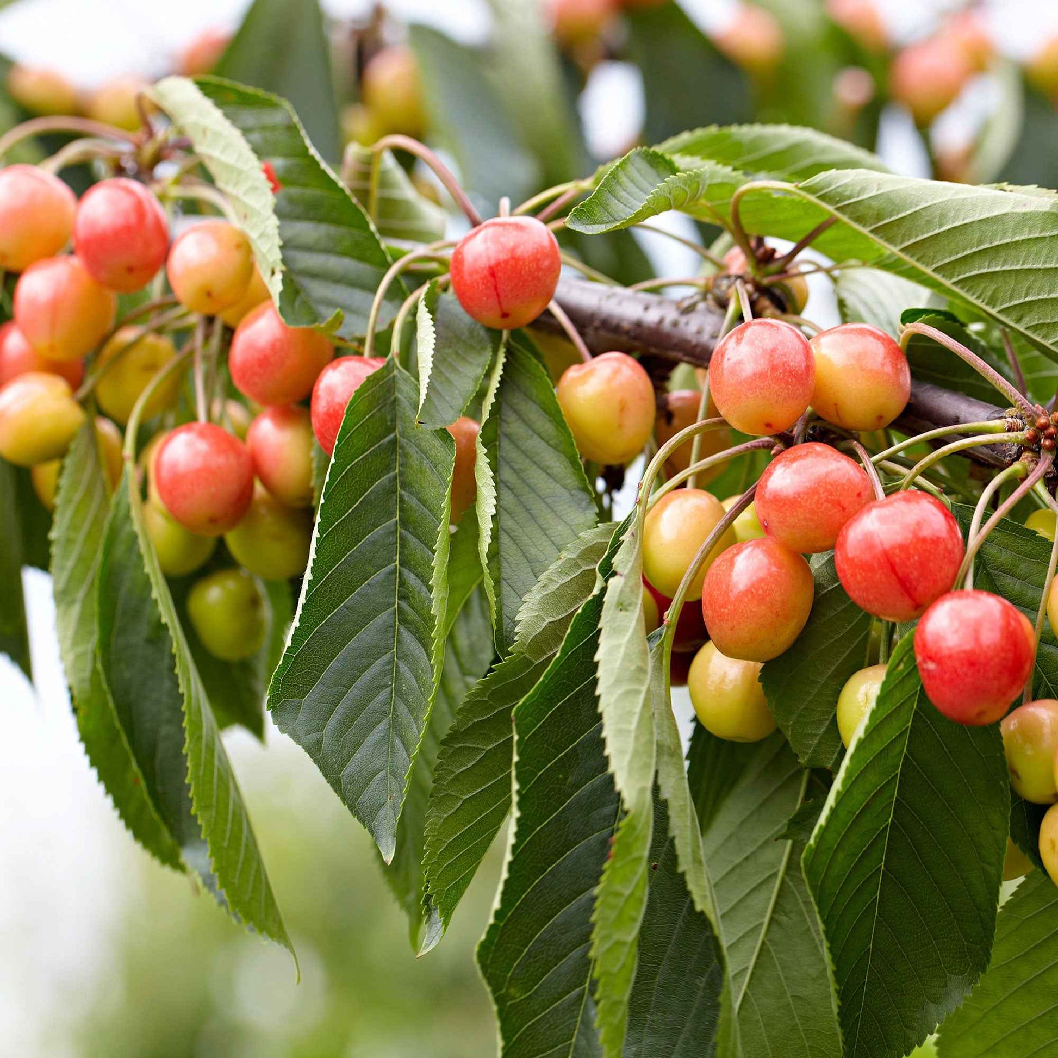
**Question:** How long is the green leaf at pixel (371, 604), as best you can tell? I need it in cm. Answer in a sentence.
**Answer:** The real-world length of the green leaf at pixel (371, 604) comes to approximately 8.8 cm.

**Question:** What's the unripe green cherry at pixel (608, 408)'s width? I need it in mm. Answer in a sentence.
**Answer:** To fit around the unripe green cherry at pixel (608, 408), the fingers should spread 18 mm.

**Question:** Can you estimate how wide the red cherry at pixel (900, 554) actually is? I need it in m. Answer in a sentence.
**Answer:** Side to side, the width of the red cherry at pixel (900, 554) is about 0.021 m.

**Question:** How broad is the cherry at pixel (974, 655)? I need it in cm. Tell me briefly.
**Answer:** The cherry at pixel (974, 655) has a width of 2.0 cm.

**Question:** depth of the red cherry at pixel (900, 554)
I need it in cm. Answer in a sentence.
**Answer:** The camera is separated from the red cherry at pixel (900, 554) by 26.2 cm.

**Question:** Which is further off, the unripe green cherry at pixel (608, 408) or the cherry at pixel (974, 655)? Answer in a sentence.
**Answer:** Of the pair the unripe green cherry at pixel (608, 408) and the cherry at pixel (974, 655), the one farther out is the unripe green cherry.

